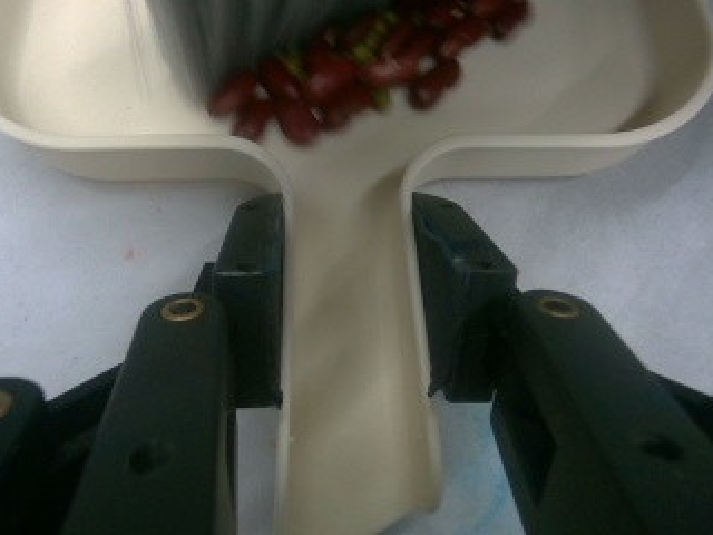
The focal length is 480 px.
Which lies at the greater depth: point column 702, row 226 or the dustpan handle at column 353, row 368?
point column 702, row 226
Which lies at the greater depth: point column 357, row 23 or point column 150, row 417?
point column 357, row 23
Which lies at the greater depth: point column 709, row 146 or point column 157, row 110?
point column 709, row 146
